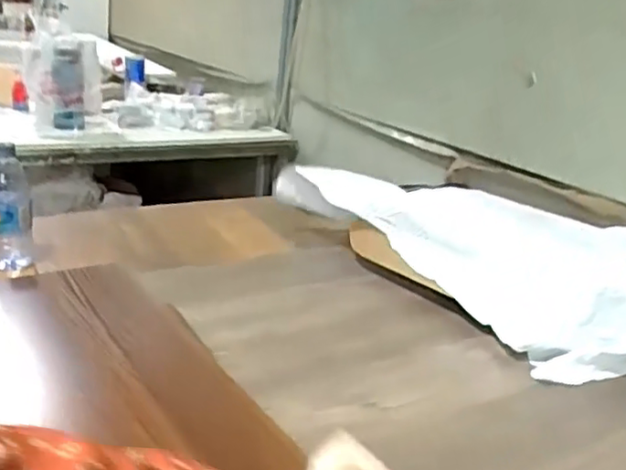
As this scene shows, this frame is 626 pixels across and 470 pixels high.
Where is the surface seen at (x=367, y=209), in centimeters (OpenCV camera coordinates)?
(10.5, -4.9, 124.6)

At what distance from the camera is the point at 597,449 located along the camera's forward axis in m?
0.69

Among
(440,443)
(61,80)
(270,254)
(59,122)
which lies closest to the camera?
(440,443)

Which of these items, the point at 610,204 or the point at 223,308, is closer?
the point at 223,308

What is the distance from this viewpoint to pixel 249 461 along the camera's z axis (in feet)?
1.98

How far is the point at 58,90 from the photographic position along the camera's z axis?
167.9 cm

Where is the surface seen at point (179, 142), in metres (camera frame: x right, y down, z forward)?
(-0.410, -0.285, 1.945)

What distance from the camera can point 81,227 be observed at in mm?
1099

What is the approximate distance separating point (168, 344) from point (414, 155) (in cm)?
114.4

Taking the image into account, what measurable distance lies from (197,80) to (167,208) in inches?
45.71

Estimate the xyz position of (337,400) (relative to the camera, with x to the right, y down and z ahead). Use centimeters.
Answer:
(2.8, 18.8, 73.0)

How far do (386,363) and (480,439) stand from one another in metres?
0.17

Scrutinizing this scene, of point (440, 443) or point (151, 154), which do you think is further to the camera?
point (151, 154)

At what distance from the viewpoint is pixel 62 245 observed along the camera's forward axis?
1078mm

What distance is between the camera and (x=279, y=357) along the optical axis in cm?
79.4

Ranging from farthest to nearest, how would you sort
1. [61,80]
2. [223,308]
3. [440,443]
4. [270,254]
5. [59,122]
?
[59,122] → [61,80] → [270,254] → [223,308] → [440,443]

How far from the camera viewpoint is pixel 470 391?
76.4 cm

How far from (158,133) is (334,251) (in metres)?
1.05

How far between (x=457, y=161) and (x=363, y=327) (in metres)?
0.68

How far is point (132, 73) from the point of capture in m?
2.18

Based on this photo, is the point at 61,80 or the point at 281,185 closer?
the point at 281,185

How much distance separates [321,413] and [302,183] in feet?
1.72

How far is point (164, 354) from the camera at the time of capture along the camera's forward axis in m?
0.67
